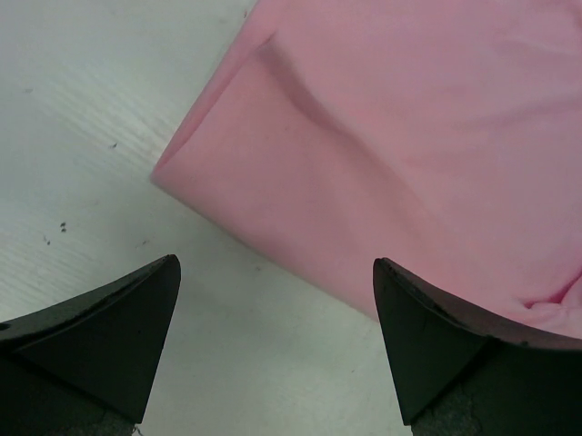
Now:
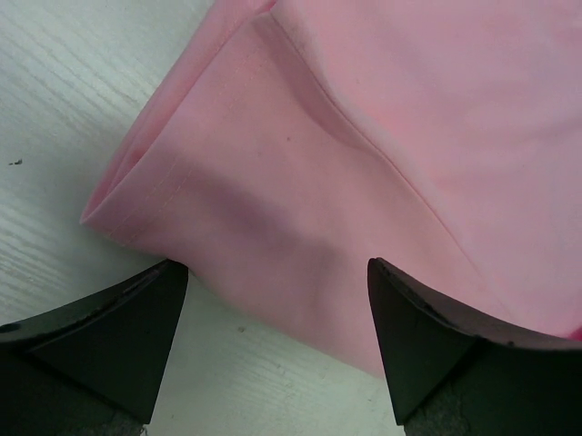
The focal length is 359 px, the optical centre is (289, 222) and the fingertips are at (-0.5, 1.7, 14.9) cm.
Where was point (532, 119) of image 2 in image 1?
[487, 111]
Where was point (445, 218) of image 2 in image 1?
[419, 193]
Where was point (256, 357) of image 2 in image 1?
[270, 291]
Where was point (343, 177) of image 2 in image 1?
[330, 158]
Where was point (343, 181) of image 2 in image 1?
[330, 161]
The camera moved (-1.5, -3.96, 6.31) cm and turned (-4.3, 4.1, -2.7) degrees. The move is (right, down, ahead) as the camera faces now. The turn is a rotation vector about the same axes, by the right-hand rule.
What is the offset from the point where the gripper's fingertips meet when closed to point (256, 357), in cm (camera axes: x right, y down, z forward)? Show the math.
Match in image 1: (270, 291)
Lens distortion: small
With the camera's turn undone = (270, 291) rotated by (4.3, -4.1, 2.7) degrees = (242, 262)
Parallax in y = 262 - 357 = -95 px
Pixels from centre = 262 - 222 = 40 px
Depth = (focal length · move down - pixels from centre · move ahead) / parallax = (359 · (-3.96) - 40 · 6.31) / (-95) = (-1421.64 - 252.4) / (-95) = -1674.04 / (-95) = 17.6 cm
Right of the camera = (x - centre x) · depth / focal length = (256 - 289) · 17.6 / 359 = -1.6 cm
Down from the camera = (y - centre y) · depth / focal length = (357 - 222) · 17.6 / 359 = 6.6 cm
From the fingertips = (right, down, depth) - fingertips = (-1.6, 6.6, 17.6) - (-0.5, 1.7, 14.9) = (-1.1, 4.9, 2.7) cm
If I closed now, would that point be between the fingertips? no
